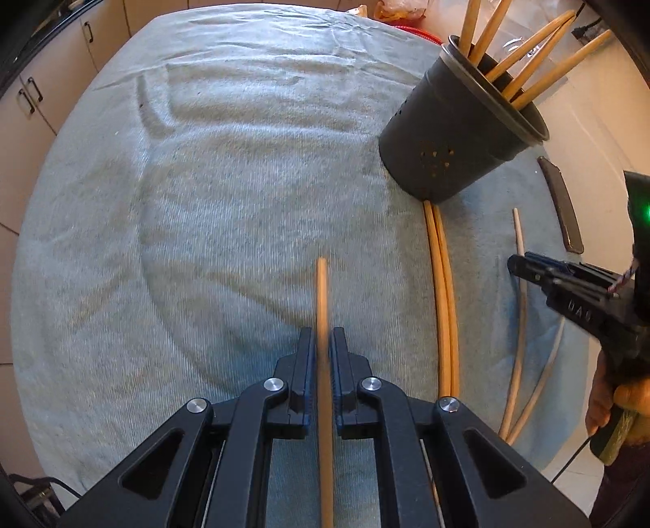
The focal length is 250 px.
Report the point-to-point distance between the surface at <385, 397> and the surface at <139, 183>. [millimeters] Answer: 167 millimeters
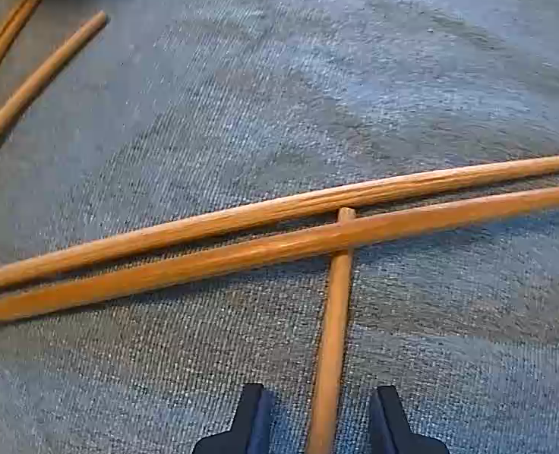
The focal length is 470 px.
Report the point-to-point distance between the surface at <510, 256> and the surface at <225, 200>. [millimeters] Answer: 88 millimeters
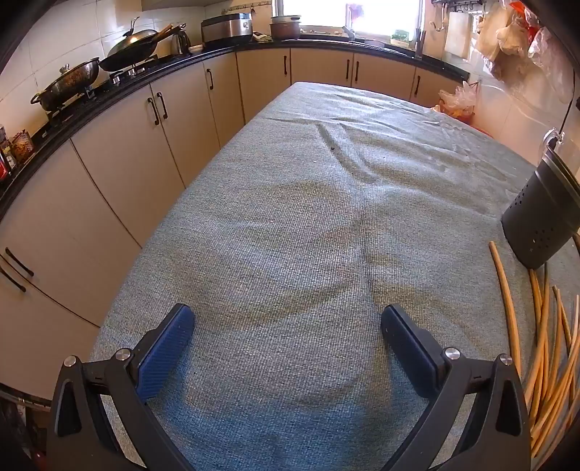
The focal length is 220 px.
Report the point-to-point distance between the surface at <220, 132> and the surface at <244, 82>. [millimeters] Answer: 400 millimeters
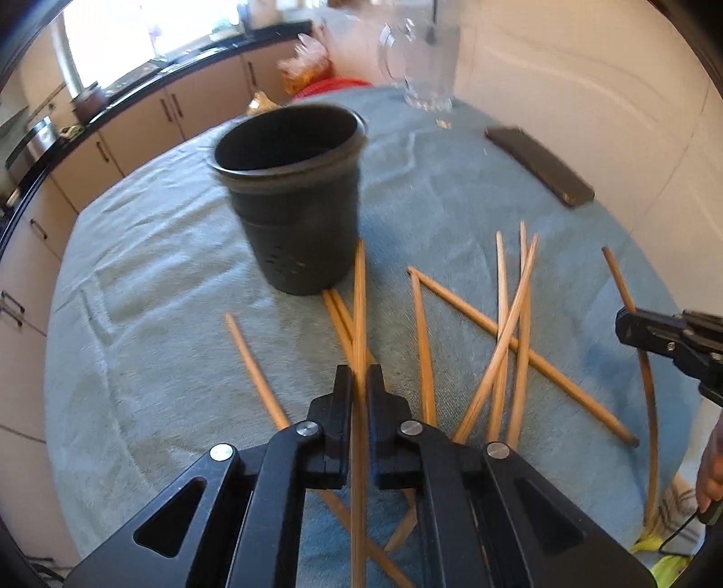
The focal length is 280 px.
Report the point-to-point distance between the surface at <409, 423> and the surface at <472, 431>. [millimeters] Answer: 82 millimeters
